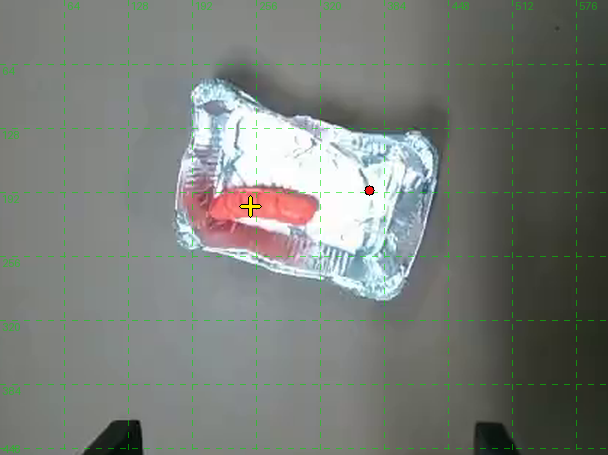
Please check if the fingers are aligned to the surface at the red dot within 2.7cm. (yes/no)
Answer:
No
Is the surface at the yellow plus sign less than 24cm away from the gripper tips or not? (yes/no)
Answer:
No
